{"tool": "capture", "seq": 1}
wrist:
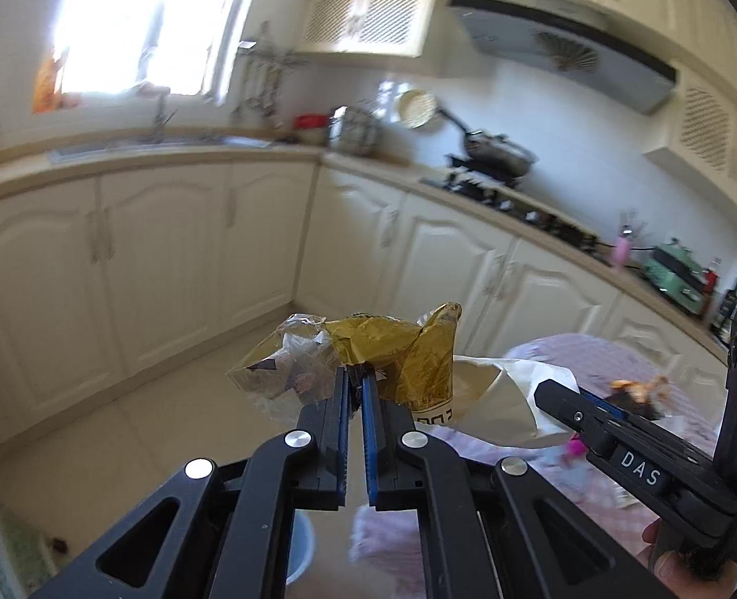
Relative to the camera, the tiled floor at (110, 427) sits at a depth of 72.5 centimeters.
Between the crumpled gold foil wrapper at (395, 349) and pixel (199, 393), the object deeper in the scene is pixel (199, 393).
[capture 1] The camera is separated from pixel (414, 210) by 107.2 centimeters.
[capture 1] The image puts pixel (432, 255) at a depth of 109.4 centimeters.
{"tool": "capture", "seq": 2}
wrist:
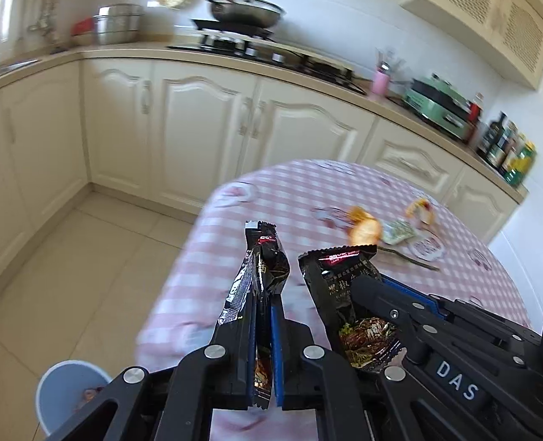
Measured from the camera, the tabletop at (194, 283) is 19.7 centimeters away.
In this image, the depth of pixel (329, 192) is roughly 36.0 centimeters.
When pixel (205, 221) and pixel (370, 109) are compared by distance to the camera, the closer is pixel (205, 221).
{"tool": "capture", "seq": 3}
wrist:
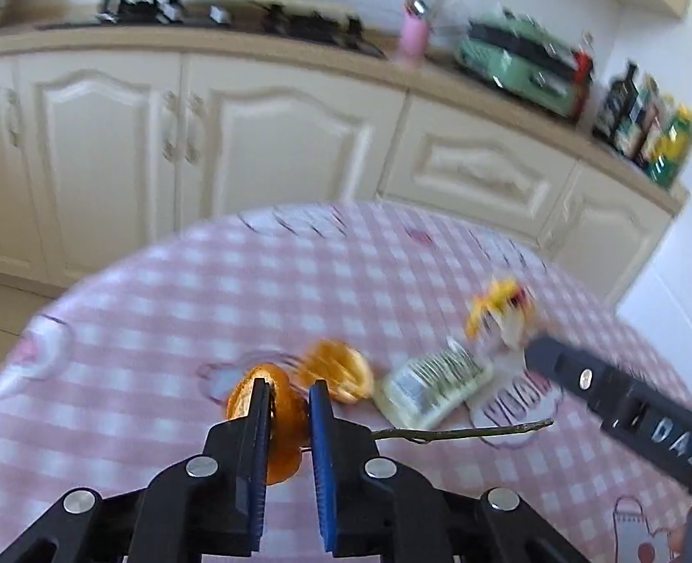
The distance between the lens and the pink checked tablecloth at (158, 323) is 19.5 centimeters.
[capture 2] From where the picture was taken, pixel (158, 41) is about 108.0 centimeters away.
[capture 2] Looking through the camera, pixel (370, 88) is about 109.1 centimeters away.
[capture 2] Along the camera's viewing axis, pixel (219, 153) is 96.3 centimeters out.
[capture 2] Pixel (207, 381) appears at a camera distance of 6.3 centimeters.
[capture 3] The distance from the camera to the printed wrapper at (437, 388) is 20.9 centimeters.
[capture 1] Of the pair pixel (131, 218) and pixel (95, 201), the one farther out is pixel (131, 218).
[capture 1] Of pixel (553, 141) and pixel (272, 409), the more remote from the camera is pixel (553, 141).
